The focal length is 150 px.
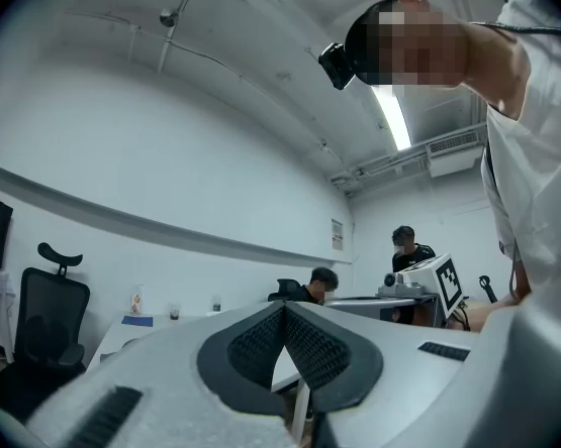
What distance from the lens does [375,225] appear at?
2853 millimetres

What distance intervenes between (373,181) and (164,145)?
3.653m

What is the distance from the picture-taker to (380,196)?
9.547 ft

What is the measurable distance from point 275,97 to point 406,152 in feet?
7.775

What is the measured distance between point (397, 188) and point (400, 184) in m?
0.107

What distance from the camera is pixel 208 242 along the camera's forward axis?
140.0cm

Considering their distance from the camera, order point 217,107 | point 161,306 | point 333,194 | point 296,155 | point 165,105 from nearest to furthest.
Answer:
point 161,306 → point 165,105 → point 217,107 → point 296,155 → point 333,194

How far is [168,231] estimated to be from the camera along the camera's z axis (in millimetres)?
1172

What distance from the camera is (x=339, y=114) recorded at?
187.5 cm

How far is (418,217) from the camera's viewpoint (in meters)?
2.226

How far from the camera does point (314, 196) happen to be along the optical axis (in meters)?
2.487

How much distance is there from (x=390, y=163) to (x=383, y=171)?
197mm

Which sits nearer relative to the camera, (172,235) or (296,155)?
(172,235)

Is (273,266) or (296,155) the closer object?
(273,266)

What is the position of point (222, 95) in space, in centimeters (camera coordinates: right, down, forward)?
(-73.7, -164.9, 156.3)

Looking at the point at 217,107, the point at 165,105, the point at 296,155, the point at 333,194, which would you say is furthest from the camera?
the point at 333,194

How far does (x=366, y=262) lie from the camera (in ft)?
9.115

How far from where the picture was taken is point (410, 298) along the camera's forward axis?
13.2 centimetres

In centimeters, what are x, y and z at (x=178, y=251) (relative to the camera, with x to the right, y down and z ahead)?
(-90.0, 24.1, 119.7)

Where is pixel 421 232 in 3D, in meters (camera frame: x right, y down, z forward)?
(2.499, 0.137, 2.144)

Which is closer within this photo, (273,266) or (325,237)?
(273,266)

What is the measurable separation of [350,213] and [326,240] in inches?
51.03

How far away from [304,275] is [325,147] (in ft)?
6.294
